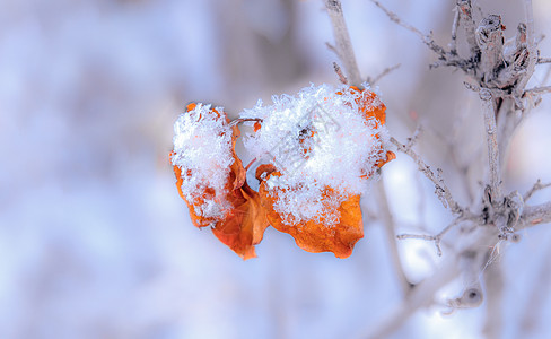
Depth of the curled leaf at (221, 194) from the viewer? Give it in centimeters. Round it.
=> 14
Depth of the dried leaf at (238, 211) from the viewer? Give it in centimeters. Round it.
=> 15
